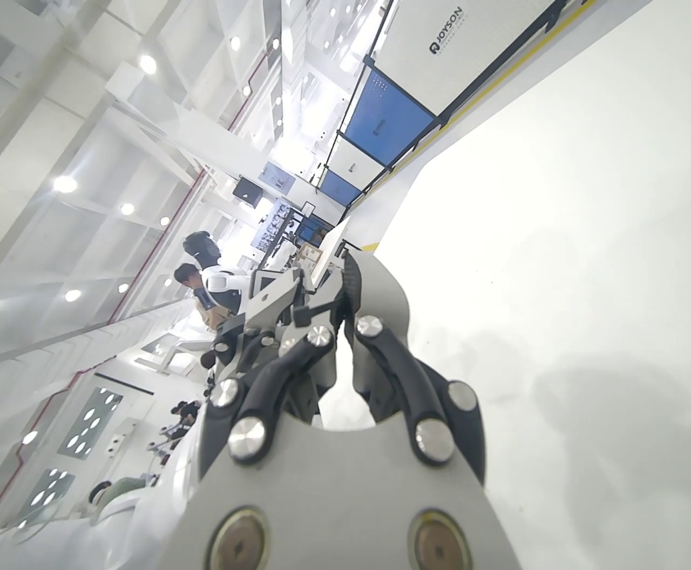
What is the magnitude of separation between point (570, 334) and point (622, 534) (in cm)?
9.4

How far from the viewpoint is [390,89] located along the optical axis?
8.564 ft

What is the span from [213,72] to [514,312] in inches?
196.44

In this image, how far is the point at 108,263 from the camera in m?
3.723

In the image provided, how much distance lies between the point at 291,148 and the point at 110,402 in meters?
5.574

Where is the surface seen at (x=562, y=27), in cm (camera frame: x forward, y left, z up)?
(159.2, -134.0, 159.4)

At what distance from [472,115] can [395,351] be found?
270.2 cm

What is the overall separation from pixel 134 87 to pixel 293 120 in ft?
9.035

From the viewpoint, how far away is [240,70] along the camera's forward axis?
3793mm

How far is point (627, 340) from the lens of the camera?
13.3cm

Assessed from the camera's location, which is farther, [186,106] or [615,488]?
[186,106]

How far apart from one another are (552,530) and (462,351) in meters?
0.118

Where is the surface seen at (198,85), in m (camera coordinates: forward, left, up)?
(3.421, 2.305, 2.594)

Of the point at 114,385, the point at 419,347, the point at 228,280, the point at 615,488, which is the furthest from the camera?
the point at 114,385

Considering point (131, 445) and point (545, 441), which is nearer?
point (545, 441)

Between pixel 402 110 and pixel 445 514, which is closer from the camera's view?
pixel 445 514

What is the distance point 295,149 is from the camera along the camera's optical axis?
16.419 ft

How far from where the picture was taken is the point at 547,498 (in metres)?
0.129

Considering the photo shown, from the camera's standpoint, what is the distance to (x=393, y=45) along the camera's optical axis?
88.46 inches

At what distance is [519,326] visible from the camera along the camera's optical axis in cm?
19.0

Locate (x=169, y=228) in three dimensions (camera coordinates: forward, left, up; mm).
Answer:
(4153, 3307, 692)

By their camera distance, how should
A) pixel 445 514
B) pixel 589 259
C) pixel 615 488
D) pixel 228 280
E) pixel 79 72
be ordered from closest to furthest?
pixel 445 514
pixel 615 488
pixel 589 259
pixel 228 280
pixel 79 72

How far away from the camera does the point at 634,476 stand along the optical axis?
0.353ft
